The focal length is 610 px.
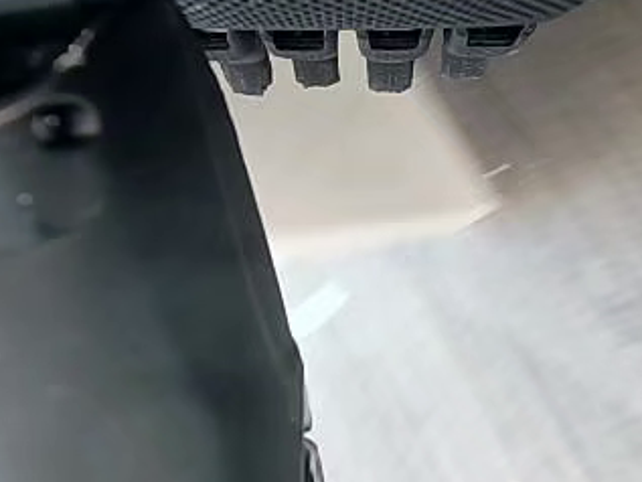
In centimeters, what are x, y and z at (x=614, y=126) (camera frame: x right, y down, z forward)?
(29.0, -11.3, 58.6)

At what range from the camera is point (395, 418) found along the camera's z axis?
2.757 ft

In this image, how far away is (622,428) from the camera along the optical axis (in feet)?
2.042

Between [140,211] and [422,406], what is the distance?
2.604 ft

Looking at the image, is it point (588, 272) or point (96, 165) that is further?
point (588, 272)

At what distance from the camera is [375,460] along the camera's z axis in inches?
34.45

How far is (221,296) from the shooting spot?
6.3cm

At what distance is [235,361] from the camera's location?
64 millimetres

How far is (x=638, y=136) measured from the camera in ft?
1.875

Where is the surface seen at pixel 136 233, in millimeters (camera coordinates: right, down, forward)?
(-17, -1, 56)

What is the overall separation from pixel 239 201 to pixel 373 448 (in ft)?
2.842

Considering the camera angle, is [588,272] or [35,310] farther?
[588,272]

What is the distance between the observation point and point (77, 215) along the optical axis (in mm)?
53

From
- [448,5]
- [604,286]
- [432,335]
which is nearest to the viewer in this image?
[448,5]

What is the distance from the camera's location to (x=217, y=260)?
0.204 ft

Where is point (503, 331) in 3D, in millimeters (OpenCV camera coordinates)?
(210, 104, 705)

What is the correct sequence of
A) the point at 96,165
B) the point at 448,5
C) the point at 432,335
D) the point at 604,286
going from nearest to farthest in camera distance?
the point at 96,165, the point at 448,5, the point at 604,286, the point at 432,335

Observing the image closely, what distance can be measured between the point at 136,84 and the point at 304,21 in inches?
1.63

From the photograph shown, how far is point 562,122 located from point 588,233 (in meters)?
0.119

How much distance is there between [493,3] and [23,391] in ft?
0.233

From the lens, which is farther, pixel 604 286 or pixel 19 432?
pixel 604 286

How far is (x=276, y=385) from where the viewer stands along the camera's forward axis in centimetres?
7.0
